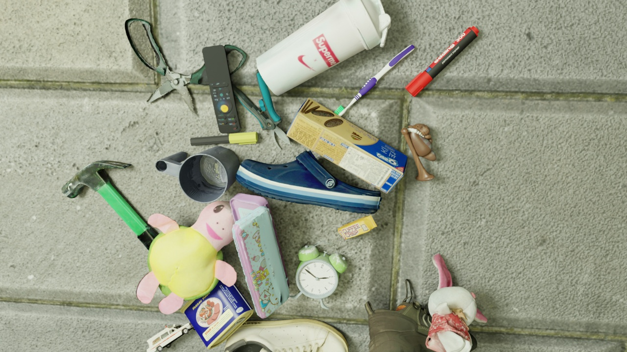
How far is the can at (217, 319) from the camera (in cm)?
85.2
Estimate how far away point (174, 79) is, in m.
0.783
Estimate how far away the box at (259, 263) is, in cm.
77.8
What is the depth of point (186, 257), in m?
0.770
